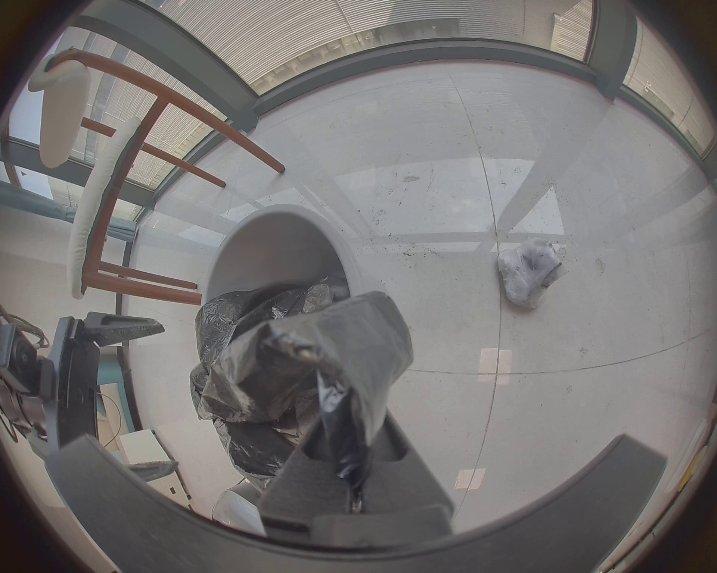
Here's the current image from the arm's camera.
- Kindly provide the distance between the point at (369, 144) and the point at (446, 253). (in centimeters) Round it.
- 34 cm
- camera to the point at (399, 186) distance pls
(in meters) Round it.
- 0.39 m
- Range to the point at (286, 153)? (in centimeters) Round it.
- 52 cm
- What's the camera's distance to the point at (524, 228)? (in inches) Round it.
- 11 in
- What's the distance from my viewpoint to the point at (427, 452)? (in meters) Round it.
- 0.30 m
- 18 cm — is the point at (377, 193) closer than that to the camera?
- No
